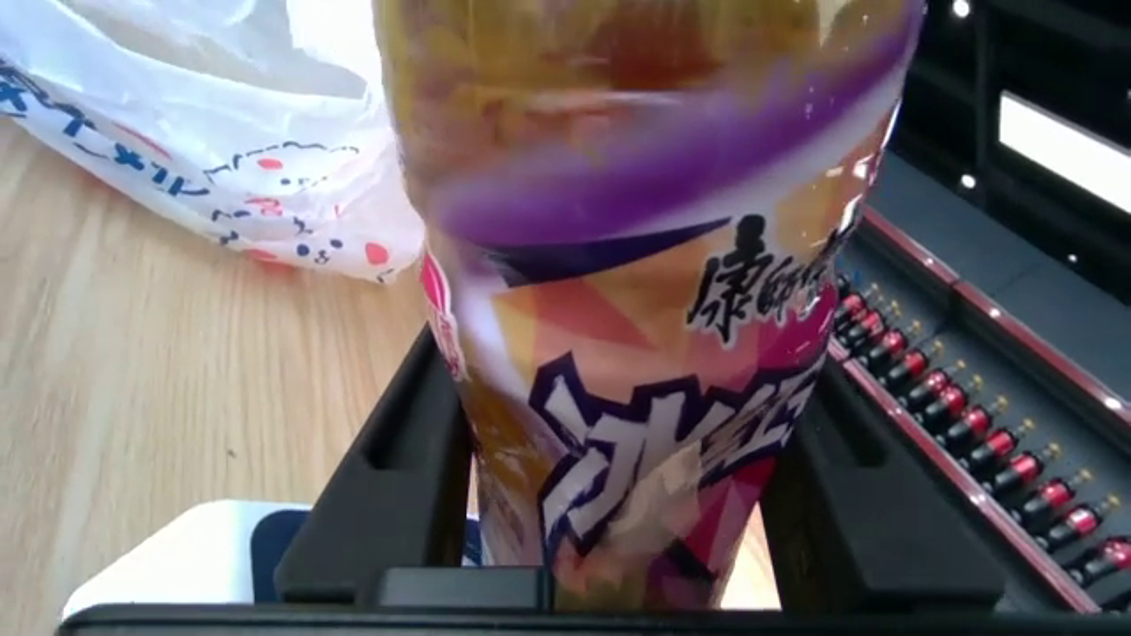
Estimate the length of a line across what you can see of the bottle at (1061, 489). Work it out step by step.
Actual size ≈ 20.1 cm
Edges: (1018, 522), (1086, 470)
Size in pixels = √((1086 - 1018)² + (522 - 470)²) = 86 px
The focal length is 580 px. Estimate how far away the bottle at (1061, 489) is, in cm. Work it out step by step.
Depth = focal length · actual size / size in pixels = 580 · 20.1 / 86 = 135.6 cm
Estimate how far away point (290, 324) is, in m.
0.29
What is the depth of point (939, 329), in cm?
165.9
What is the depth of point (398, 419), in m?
0.09
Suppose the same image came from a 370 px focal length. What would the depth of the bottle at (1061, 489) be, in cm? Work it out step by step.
Depth = focal length · actual size / size in pixels = 370 · 20.1 / 86 = 86.5 cm
